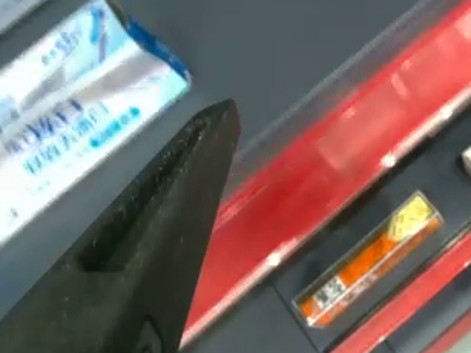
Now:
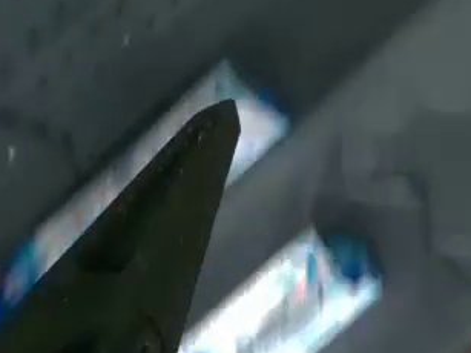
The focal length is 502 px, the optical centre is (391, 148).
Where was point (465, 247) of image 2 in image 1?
[289, 30]
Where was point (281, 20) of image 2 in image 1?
out of view
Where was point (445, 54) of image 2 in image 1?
out of view
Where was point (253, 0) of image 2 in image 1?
out of view
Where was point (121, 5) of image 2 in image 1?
out of view
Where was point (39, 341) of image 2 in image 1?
on the gripper
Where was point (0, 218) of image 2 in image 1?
out of view
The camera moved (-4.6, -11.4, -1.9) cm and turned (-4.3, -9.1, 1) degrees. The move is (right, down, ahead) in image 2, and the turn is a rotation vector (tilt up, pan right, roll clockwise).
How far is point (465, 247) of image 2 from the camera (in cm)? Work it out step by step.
In image 1: (289, 30)
Lens distortion: small
With the camera's turn undone = (289, 30) rotated by (4.3, 9.1, -1) degrees = (367, -7)
Parallax in y = -7 - 247 = -254 px
Pixels from centre = -7 - 148 = -155 px
Depth = (focal length * move down - pixels from centre * move ahead) / parallax = (502 * (-11.4) - (-155) * (-1.9)) / (-254) = (-5722.8 - 294.5) / (-254) = -6017.3 / (-254) = 23.7 cm
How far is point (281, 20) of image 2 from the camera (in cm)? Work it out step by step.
In image 1: out of view, so can't triangulate
Estimated depth ≈ 32.0 cm
